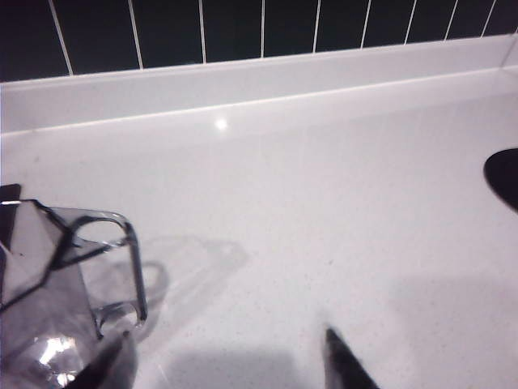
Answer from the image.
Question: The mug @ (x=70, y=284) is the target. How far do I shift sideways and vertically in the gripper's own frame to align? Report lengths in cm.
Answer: 9.5 cm left, 6.1 cm down.

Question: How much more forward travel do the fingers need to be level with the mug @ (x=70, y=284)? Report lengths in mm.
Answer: 77 mm.

